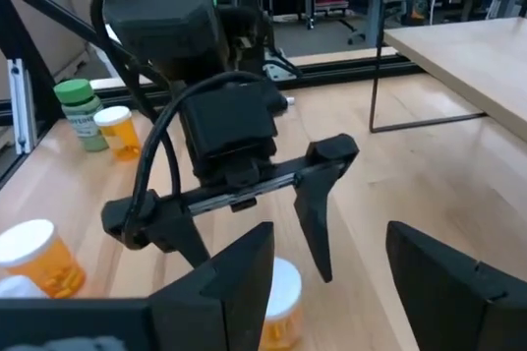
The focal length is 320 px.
For the fingers to point straight at the white bottle cap located at 21,244, how much horizontal and vertical travel is needed in inches? Count right and up as positive. (-9.1, -3.2)
What is the projected distance from the fingertips to the white bottle cap located at 21,244 along the approach direction in inches? 4.7
